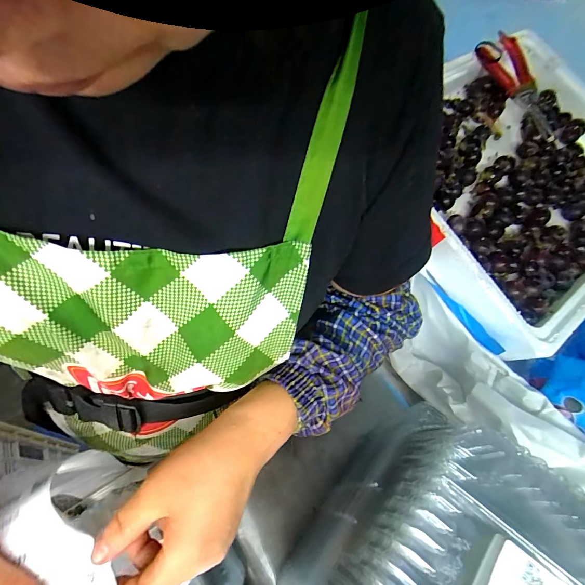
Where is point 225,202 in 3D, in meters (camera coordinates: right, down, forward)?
(-0.041, -0.055, 0.198)

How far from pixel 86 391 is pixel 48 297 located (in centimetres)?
11.1

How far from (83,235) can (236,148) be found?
10.4 centimetres

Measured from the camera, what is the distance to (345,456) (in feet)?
1.38

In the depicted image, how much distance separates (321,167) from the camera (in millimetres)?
192

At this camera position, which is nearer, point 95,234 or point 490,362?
point 95,234

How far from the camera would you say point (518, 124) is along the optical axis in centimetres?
50.4

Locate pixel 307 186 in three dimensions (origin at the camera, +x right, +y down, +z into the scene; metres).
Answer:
(0.009, -0.065, 0.196)

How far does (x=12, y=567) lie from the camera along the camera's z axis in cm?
20.9

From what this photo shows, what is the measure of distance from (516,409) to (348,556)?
10.32 inches

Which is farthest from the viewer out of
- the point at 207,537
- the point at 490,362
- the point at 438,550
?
the point at 490,362

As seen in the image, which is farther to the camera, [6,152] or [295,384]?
[295,384]

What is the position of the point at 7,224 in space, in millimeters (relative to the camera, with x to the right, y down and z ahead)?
(-157, -37, 177)

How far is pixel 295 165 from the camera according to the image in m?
0.19

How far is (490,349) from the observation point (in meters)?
0.38

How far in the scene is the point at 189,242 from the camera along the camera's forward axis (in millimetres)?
200

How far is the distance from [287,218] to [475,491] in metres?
0.21

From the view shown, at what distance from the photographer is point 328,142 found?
0.612 feet

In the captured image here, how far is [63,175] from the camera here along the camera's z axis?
0.558 feet

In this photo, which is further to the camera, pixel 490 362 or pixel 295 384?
pixel 490 362

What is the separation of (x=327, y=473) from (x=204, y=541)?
0.767ft

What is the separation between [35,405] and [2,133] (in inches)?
9.59

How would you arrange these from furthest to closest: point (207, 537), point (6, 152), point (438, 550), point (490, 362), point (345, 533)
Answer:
point (490, 362) → point (345, 533) → point (207, 537) → point (438, 550) → point (6, 152)
